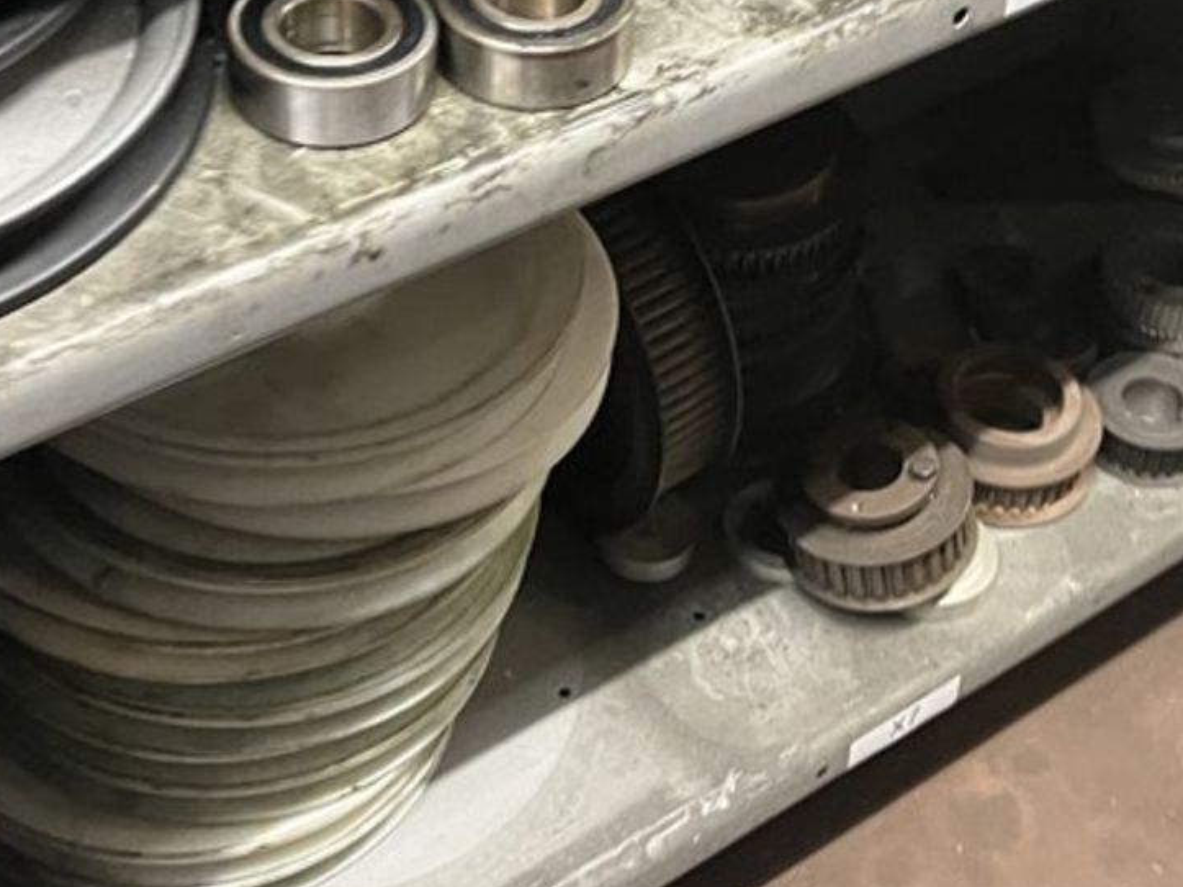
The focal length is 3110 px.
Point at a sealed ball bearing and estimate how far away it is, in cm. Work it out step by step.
Position in the image: (332, 56)
Edge pixels: (228, 59), (432, 53)
Size in the image = sqrt((432 - 228)^2 + (59 - 53)^2) = 204 px
Physical size ≈ 6.2 cm
Distance = focal length * physical size / size in the image = 3110 * 6.2 / 204 = 94.5 cm
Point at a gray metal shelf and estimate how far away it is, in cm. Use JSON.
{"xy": [696, 90], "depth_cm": 97.0}
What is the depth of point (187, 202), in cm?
91.4
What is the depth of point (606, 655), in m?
1.339
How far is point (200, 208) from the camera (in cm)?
91.2
